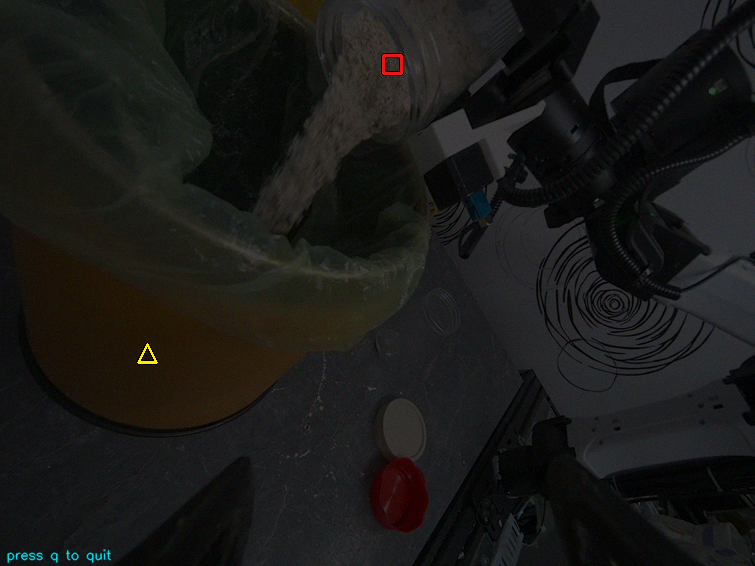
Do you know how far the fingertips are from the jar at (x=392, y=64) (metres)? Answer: about 0.171 metres
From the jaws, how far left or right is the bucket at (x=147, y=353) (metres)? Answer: 0.146 metres left
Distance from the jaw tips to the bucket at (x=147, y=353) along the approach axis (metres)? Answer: about 0.084 metres
